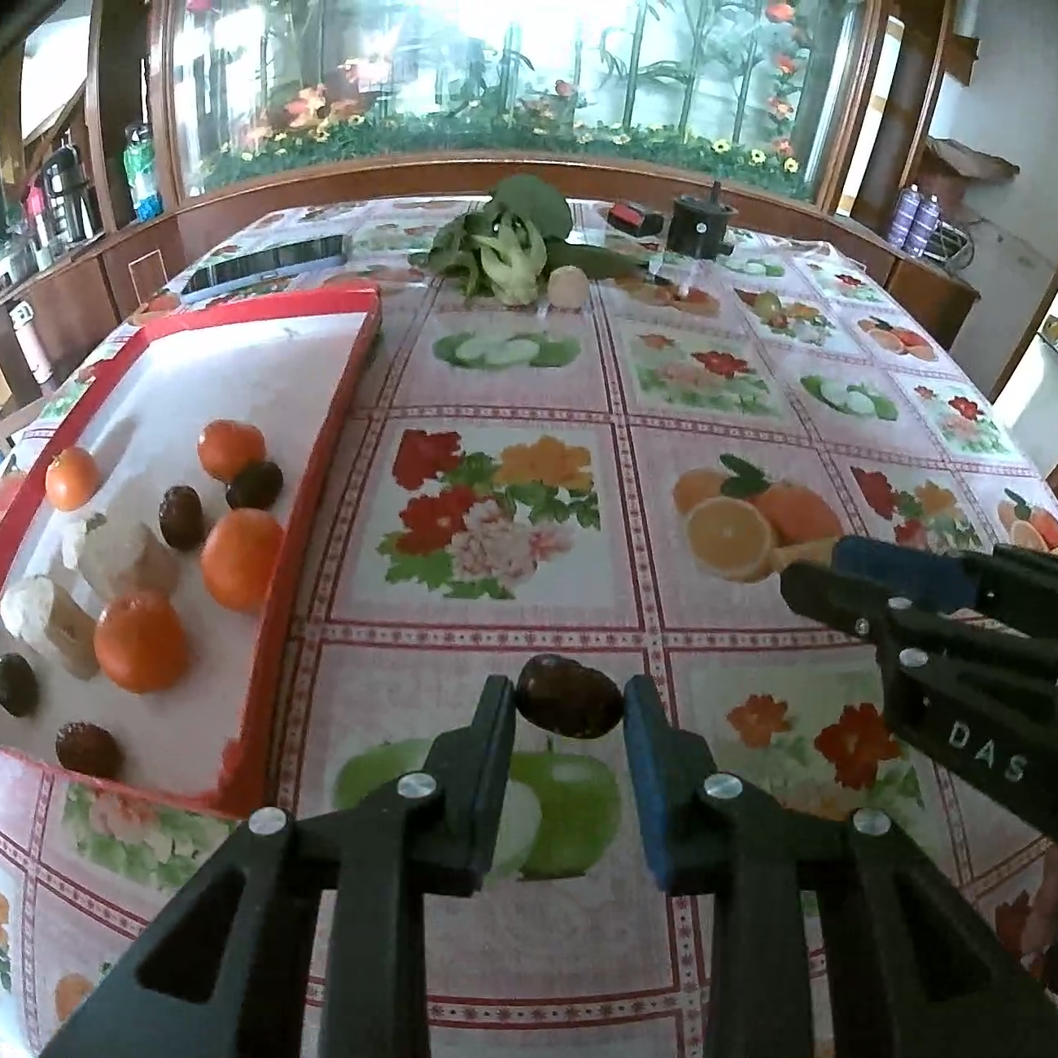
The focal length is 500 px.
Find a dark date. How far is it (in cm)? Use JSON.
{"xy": [570, 708], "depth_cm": 11.3}
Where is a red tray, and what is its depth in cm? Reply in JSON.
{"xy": [330, 423], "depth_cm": 18.9}
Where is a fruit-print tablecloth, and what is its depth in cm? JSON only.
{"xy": [656, 391], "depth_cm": 26.5}
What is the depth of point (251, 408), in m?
0.224
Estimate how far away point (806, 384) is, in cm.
30.1
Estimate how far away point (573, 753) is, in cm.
14.7
